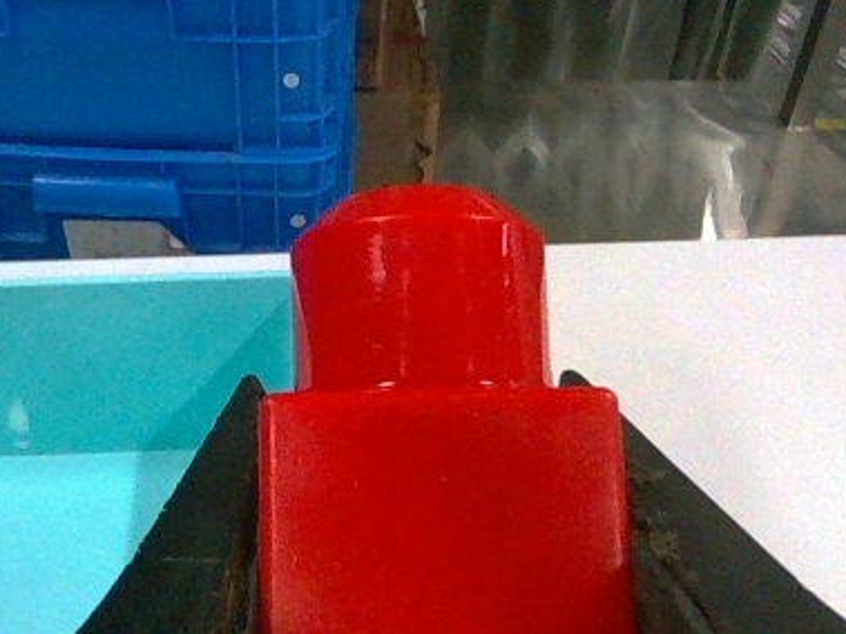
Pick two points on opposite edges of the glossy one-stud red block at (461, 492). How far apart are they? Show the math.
Actual size: about 3.1 cm
Endpoints: (262, 492), (626, 492)
Size in the image = 626 - 262 = 364 px
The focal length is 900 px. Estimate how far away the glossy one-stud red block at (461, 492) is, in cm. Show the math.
Distance from the camera = focal length * actual size / size in the image = 900 * 3.1 / 364 = 7.7 cm
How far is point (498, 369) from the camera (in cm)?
8.3
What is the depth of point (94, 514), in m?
0.411
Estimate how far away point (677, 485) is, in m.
0.080
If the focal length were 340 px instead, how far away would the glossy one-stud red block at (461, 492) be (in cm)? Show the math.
Distance from the camera = focal length * actual size / size in the image = 340 * 3.1 / 364 = 2.9 cm
